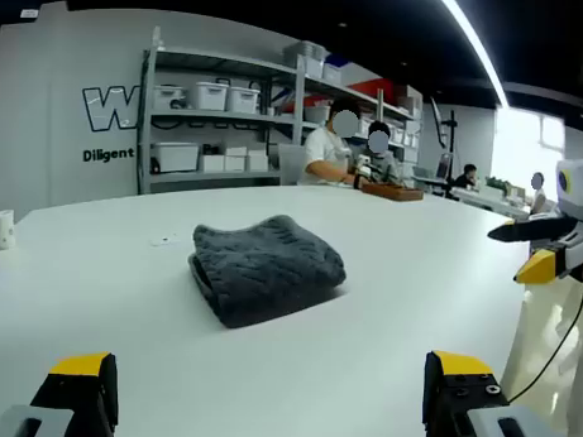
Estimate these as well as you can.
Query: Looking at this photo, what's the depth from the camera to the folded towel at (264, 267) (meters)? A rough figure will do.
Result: I'd estimate 0.32 meters.
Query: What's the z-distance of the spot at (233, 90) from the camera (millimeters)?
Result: About 2184 millimeters from the camera.
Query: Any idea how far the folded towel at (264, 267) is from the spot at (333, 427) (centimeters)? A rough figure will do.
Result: I'd say 20 centimeters.
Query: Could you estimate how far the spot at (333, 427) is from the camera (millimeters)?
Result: 160 millimeters from the camera.
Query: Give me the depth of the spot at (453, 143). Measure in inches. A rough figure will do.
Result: Approximately 78 inches.
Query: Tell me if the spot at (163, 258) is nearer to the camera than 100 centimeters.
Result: yes
